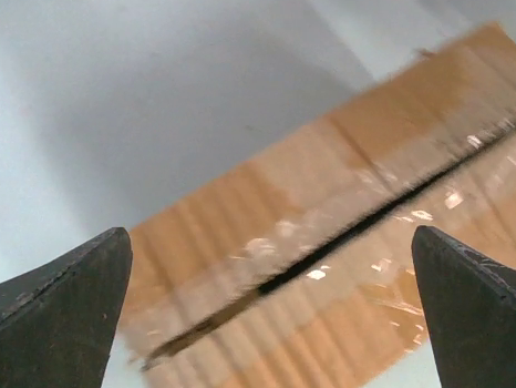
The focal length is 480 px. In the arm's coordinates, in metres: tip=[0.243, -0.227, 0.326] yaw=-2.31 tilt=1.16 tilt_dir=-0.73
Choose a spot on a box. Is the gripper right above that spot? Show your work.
Box: pixel (274, 310)
Where the gripper would land: (275, 267)
Error right in the picture ≈ 0.000 m
Error up in the picture ≈ -0.022 m
Picture right, in the arm's axes = (cos(yaw), sin(yaw)) = (cos(-2.31), sin(-2.31)) = (-0.674, -0.739)
Picture up, in the arm's axes = (-sin(yaw), cos(yaw)) = (0.739, -0.674)
Move = error right · picture right + error up · picture up = 0.000 · (-0.674, -0.739) + (-0.022) · (0.739, -0.674) = (-0.016, 0.015) m
Goal = tip + move = (0.243, -0.227) + (-0.016, 0.015) = (0.227, -0.212) m
Length of the move = √((-0.016)² + 0.015²) = 0.022 m
Lined up (within 0.02 m)? 0.022 ≥ 0.02, so no
